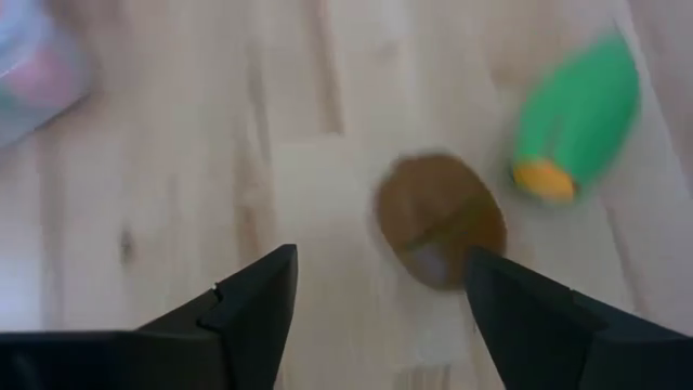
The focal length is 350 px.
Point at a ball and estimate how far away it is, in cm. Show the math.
Position in the image: (441, 220)
Edge pixels: (394, 253), (481, 181)
Size in pixels = sqrt((481 - 394)^2 + (253 - 181)^2) = 113 px
Actual size ≈ 5.5 cm
Distance from the camera = focal length * actual size / size in pixels = 350 * 5.5 / 113 = 17.0 cm
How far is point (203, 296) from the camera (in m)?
0.070
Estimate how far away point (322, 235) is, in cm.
20.3
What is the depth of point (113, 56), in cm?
22.3
